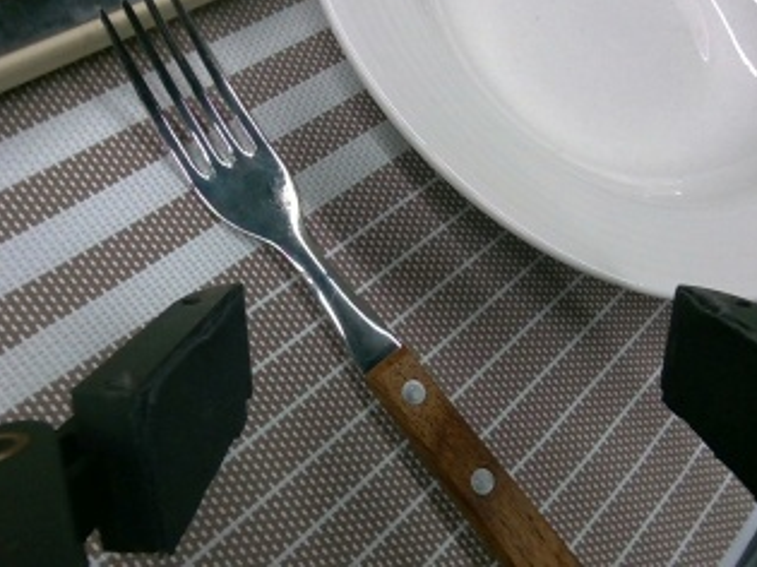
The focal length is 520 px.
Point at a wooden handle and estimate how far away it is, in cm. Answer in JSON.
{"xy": [498, 508], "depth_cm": 12.4}
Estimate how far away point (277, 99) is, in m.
0.15
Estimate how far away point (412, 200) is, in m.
0.15
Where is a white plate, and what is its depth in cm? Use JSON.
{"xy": [671, 128], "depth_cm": 17.3}
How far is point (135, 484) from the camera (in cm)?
6.2
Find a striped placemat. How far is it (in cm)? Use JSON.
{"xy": [61, 236], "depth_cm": 12.2}
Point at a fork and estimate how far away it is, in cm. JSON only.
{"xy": [229, 162], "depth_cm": 13.7}
